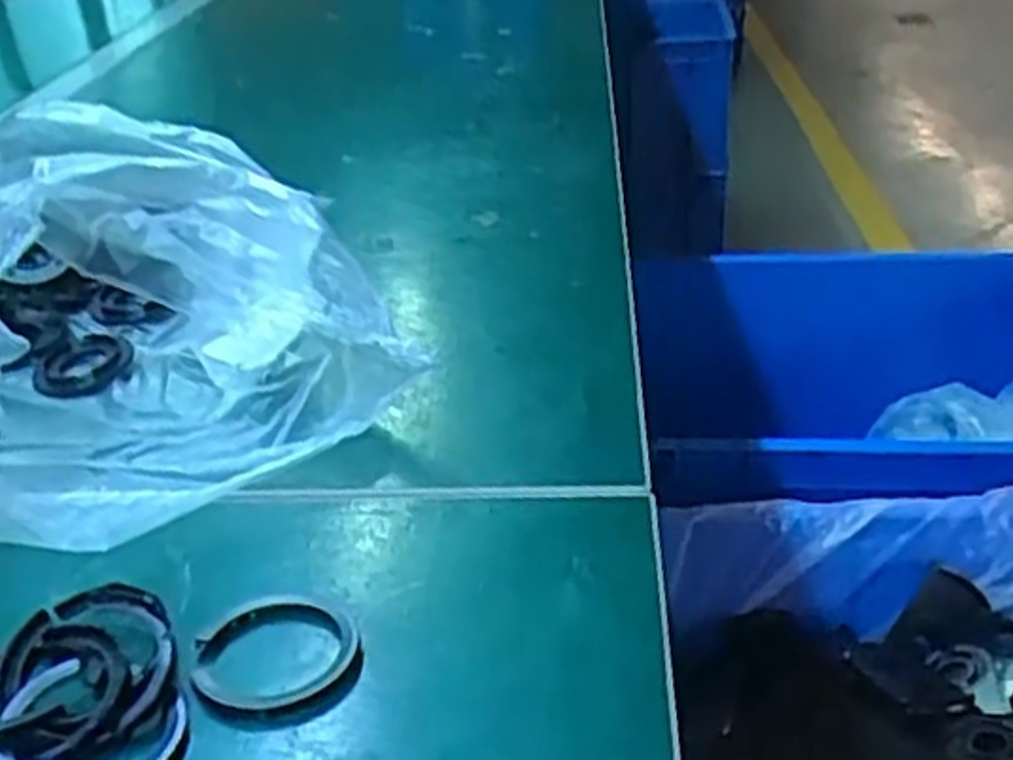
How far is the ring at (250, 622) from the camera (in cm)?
34.7
